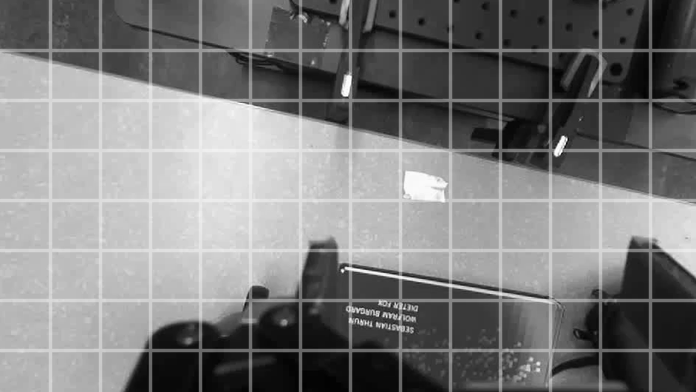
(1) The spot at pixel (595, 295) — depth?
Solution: About 0.515 meters.
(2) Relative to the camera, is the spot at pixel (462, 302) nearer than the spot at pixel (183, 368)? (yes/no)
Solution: No.
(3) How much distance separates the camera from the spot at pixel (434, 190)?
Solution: About 0.506 meters.
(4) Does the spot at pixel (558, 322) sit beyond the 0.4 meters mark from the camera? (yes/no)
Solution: Yes.
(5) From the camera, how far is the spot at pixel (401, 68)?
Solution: About 0.496 meters.
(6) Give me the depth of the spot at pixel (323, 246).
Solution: About 0.153 meters.
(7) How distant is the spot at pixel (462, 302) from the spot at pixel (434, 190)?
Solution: About 0.105 meters.
